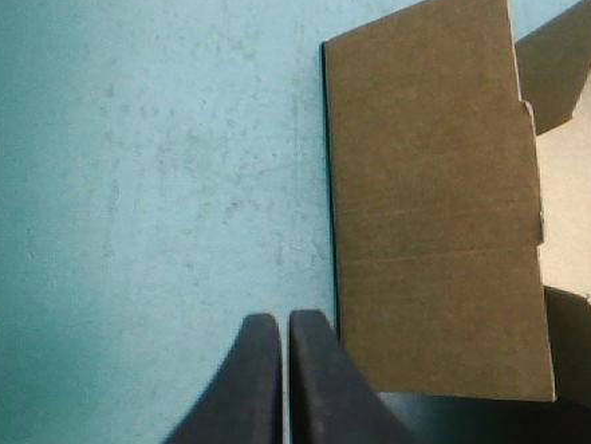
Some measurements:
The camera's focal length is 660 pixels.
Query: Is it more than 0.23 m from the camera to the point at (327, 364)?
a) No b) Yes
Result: a
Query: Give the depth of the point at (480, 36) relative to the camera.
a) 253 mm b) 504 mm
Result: a
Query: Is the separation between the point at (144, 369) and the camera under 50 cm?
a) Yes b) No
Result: a
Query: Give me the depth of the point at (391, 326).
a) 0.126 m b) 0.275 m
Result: b
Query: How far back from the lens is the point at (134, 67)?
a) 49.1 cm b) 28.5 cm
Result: b
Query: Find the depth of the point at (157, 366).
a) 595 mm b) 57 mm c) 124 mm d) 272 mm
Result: d
